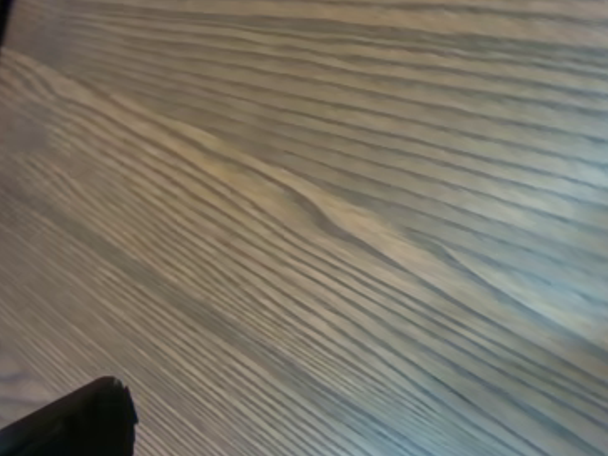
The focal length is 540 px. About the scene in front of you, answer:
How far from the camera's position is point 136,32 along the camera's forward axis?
0.300 metres

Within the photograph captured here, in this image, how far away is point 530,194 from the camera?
18.5 cm

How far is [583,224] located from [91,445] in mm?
158

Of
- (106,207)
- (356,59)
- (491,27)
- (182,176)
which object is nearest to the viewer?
(491,27)

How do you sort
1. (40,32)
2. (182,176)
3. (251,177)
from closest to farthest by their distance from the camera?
(251,177)
(182,176)
(40,32)

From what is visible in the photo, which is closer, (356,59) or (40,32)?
(356,59)

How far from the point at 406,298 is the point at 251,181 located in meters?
0.091

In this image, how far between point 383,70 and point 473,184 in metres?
0.062

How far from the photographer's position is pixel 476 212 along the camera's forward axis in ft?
0.642

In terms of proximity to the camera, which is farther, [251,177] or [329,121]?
[251,177]

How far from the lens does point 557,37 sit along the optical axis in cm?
18.2

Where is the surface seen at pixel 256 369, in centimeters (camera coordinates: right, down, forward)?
(-2.0, 6.2, 24.7)

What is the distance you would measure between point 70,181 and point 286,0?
0.160 m

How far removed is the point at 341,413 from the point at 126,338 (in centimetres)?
12.6

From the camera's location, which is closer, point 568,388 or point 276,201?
point 568,388

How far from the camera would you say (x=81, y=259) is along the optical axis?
31.4cm

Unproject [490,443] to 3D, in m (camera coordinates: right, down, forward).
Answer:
(0.067, 0.078, 0.190)

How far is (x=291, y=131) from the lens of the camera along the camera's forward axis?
0.797ft

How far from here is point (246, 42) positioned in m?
0.260

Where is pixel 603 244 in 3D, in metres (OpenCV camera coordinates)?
(0.102, 0.006, 0.171)

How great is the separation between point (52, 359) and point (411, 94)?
244 mm

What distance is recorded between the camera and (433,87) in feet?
0.680

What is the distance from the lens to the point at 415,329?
0.207 meters
